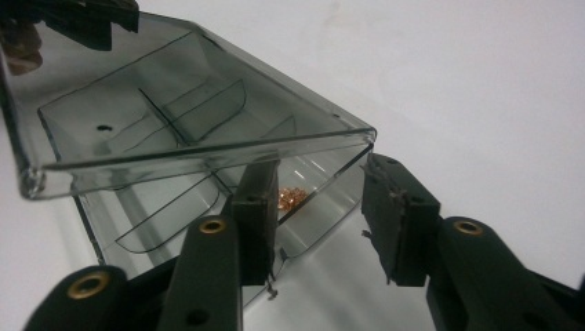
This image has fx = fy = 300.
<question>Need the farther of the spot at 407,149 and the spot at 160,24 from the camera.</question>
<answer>The spot at 160,24 is further away.</answer>
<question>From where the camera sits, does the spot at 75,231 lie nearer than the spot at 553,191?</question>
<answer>no</answer>
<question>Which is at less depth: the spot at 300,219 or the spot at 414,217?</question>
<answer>The spot at 414,217 is in front.</answer>
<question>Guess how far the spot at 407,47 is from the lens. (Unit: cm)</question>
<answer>25.7 cm from the camera.</answer>
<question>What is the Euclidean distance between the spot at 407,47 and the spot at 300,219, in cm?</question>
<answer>Just about 18.6 cm.</answer>
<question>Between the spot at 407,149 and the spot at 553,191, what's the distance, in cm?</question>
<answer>I get 7.6 cm.</answer>
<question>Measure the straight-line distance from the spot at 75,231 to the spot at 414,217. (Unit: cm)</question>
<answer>~20.4 cm</answer>
